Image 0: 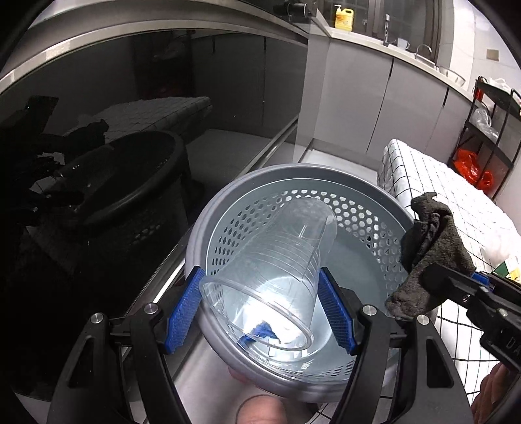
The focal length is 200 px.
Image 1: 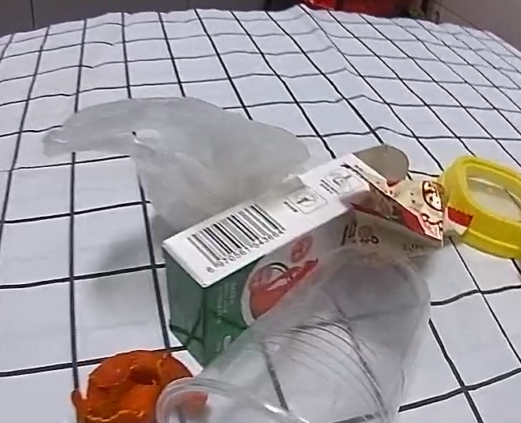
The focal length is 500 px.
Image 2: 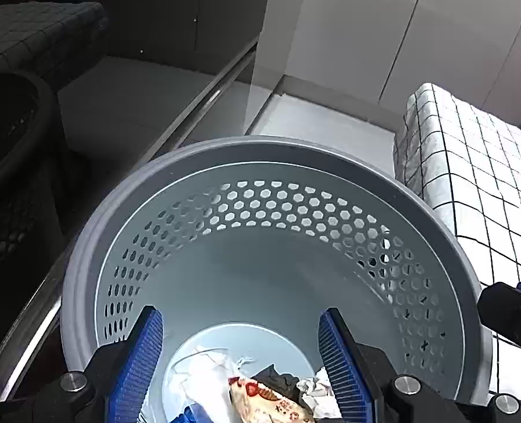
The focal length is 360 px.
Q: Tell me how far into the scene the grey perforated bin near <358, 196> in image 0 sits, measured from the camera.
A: About 24.9 centimetres
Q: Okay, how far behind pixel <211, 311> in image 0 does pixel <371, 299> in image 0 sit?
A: About 12.6 centimetres
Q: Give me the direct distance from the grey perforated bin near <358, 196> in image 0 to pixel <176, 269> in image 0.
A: About 27.1 centimetres
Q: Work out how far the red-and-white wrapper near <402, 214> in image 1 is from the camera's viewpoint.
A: About 16.6 centimetres
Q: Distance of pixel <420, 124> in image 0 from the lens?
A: About 74.2 centimetres
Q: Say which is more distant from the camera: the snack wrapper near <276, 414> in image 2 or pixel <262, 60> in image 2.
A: Pixel <262, 60> in image 2
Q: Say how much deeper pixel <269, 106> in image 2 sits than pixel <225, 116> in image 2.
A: About 55.1 centimetres
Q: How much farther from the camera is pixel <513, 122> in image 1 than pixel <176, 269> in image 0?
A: 13.3 centimetres
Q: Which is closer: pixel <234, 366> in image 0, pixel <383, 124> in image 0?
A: Pixel <234, 366> in image 0
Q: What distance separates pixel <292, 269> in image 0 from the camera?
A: About 9.5 centimetres
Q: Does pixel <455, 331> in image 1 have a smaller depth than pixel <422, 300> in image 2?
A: Yes
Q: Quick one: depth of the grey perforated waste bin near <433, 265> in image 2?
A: About 24.7 centimetres
